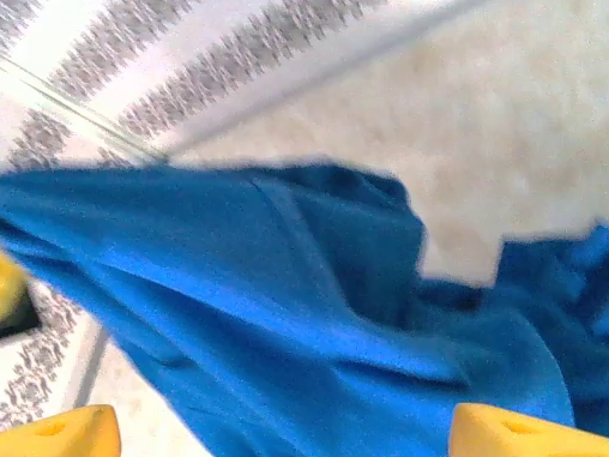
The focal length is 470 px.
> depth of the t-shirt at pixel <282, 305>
129 millimetres
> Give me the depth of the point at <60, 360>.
781 millimetres
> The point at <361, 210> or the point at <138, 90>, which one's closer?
the point at <361, 210>
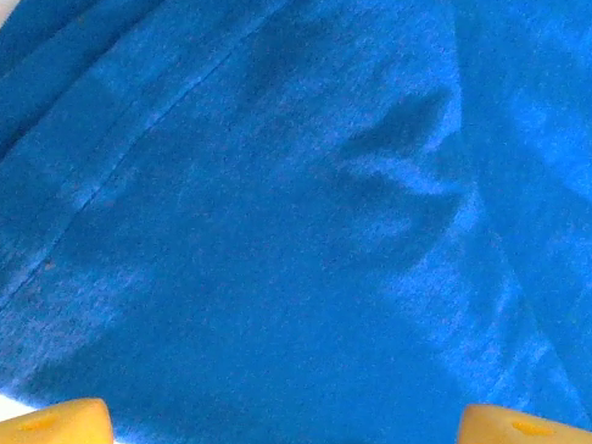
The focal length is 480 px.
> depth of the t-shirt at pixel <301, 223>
136 millimetres
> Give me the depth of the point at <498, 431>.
78 millimetres
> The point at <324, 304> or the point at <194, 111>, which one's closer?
the point at <194, 111>
